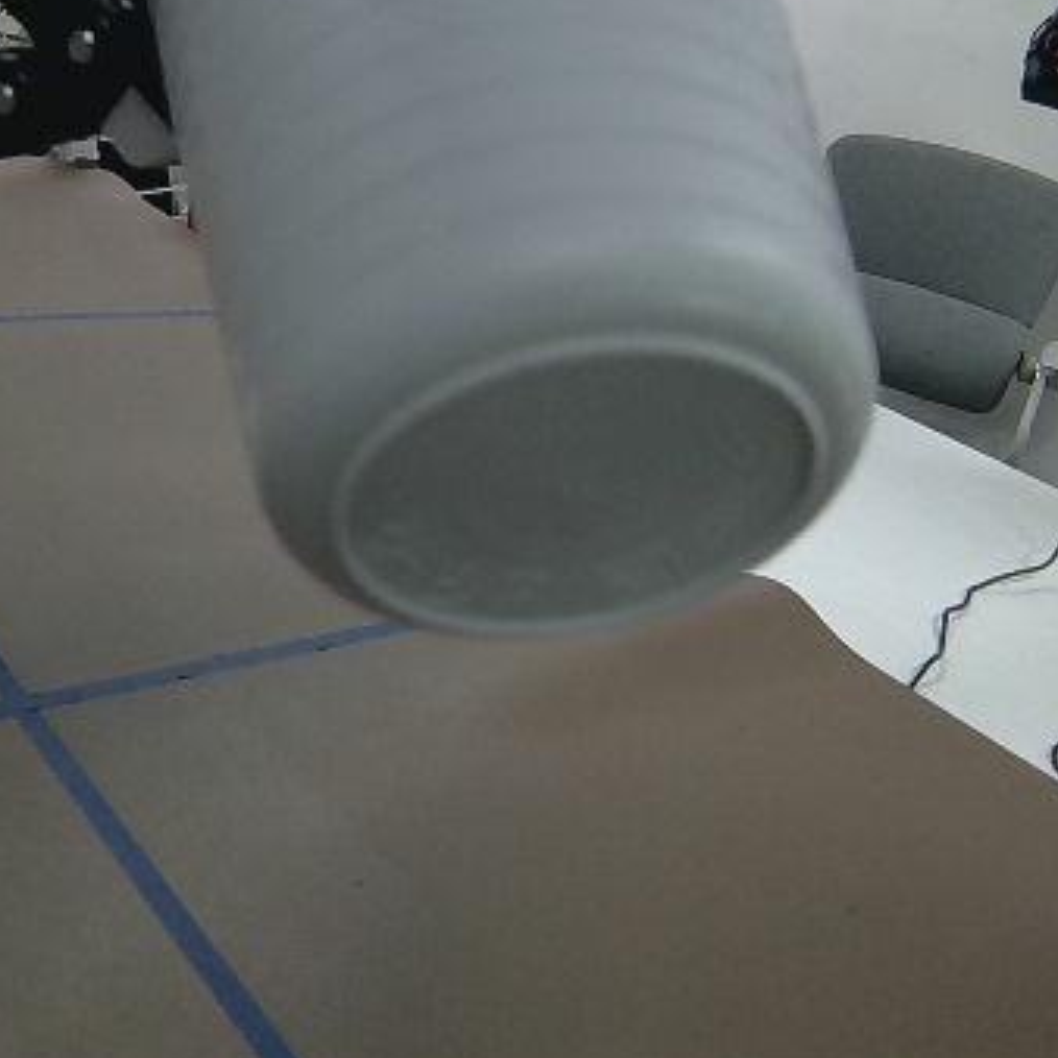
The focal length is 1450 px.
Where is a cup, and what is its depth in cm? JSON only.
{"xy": [546, 342], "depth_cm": 13.7}
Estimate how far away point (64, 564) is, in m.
0.659
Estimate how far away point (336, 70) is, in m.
0.153
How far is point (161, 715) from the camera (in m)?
0.563
